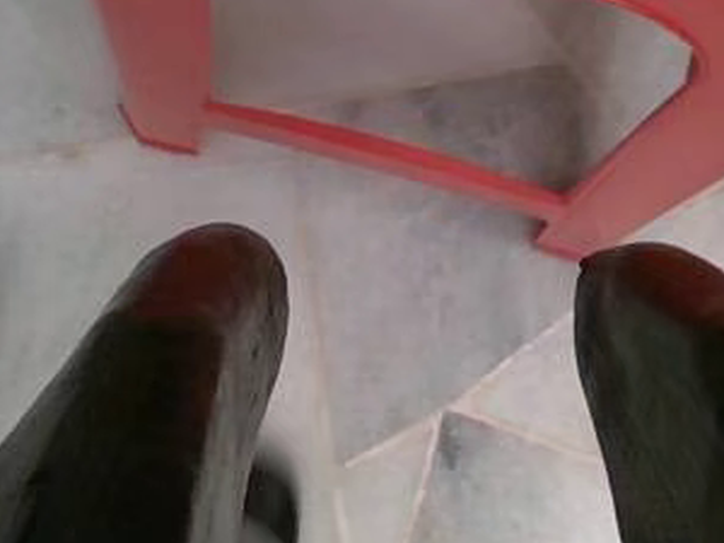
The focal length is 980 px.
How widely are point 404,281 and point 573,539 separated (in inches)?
8.22

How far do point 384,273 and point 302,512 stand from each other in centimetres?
16.8

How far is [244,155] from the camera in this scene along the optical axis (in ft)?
2.158

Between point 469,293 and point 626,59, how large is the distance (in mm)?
199

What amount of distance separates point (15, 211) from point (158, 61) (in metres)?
0.280

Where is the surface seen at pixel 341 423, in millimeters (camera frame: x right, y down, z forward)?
(-13, 100, 662)

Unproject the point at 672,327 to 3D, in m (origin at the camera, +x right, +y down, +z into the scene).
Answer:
(0.025, 0.004, 0.079)

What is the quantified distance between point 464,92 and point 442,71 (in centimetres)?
2.1

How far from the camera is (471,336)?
0.667 metres

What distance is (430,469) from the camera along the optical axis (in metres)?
0.665

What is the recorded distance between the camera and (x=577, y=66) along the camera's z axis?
672 mm

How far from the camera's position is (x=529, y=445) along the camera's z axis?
2.196 ft

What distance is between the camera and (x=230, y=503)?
7.7 cm

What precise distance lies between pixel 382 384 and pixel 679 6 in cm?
44.8

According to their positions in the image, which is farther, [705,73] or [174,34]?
[174,34]

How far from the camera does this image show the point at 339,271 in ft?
2.171

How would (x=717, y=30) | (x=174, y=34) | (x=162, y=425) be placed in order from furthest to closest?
1. (x=174, y=34)
2. (x=717, y=30)
3. (x=162, y=425)

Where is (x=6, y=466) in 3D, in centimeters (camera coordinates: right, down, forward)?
(-2.3, 1.3, 6.5)

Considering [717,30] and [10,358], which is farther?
[10,358]

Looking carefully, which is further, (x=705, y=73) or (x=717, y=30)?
(x=705, y=73)

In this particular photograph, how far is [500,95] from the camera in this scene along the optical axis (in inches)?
26.32

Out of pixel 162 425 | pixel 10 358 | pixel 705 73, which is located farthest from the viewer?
pixel 10 358

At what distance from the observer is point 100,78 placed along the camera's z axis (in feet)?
2.140
